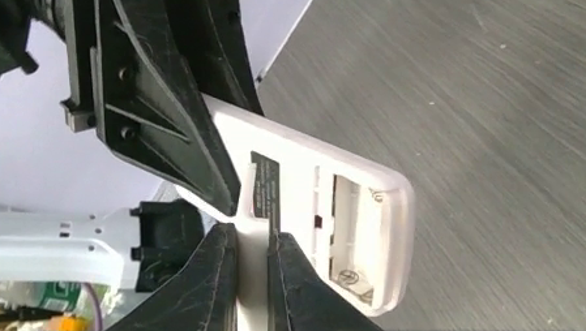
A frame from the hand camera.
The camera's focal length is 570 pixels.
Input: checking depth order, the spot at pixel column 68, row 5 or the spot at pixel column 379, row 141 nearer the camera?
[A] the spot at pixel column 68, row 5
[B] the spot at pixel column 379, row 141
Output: A
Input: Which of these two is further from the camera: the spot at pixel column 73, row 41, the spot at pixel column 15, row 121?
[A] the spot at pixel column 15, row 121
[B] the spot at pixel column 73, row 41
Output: A
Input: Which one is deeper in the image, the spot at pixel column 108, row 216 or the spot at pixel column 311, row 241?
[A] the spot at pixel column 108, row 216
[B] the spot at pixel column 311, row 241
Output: A
